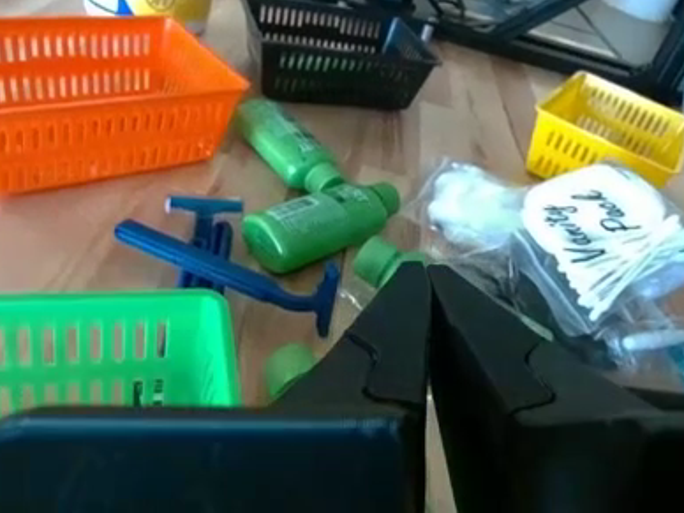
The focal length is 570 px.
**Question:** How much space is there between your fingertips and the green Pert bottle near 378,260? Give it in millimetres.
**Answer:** 177 millimeters

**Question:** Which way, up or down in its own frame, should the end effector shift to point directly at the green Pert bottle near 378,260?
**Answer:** down

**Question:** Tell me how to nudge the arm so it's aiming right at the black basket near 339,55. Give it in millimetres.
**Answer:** 38 millimeters left and 9 millimeters up

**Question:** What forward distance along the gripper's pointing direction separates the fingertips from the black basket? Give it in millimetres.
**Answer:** 365 millimeters

